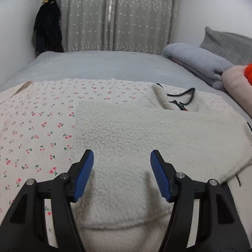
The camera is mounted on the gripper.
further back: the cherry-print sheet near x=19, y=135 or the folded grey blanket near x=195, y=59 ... The folded grey blanket.
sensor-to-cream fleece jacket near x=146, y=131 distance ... 18.4 cm.
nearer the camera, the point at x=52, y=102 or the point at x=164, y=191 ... The point at x=164, y=191.
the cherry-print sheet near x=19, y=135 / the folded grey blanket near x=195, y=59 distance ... 114.9 cm.
